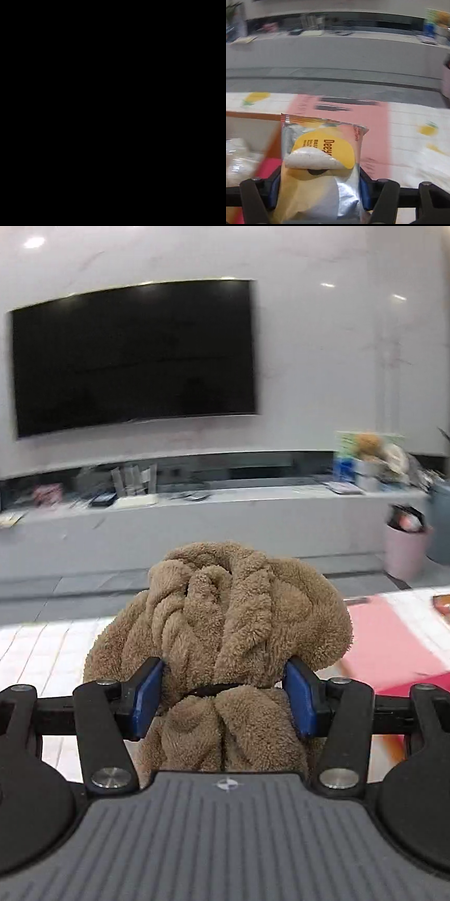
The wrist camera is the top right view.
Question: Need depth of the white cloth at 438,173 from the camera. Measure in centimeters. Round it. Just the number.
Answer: 35

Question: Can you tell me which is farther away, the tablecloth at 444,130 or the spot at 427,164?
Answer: tablecloth at 444,130

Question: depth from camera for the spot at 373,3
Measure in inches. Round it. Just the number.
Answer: 64

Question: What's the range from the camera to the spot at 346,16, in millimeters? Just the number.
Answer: 1735

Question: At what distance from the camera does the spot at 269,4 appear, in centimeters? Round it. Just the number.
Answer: 174

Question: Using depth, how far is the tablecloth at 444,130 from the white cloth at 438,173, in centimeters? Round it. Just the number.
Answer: 18

